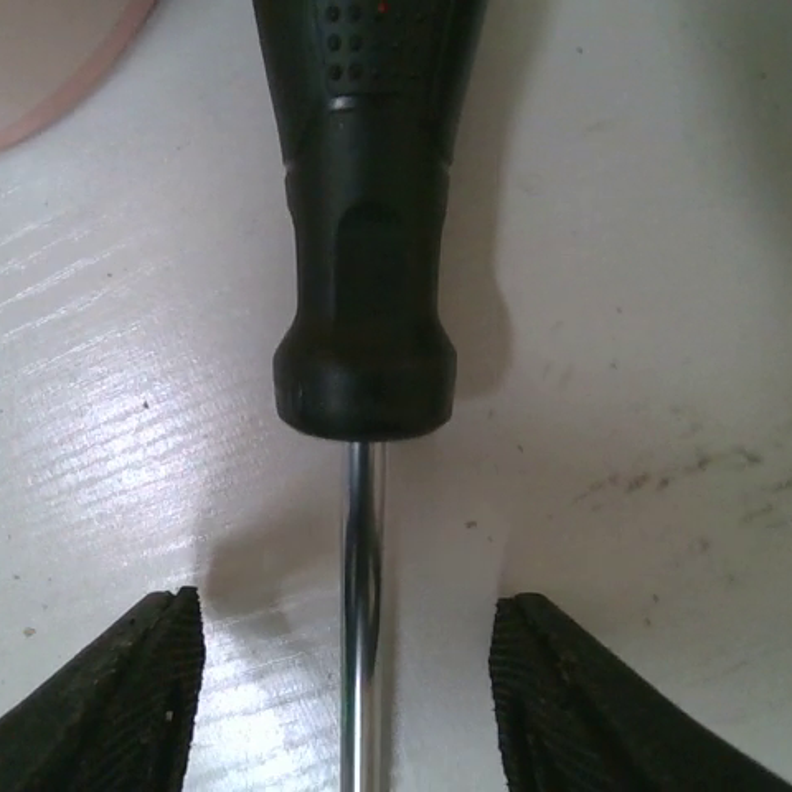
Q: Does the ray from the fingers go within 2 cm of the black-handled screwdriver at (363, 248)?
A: no
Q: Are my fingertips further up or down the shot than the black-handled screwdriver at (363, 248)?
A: down
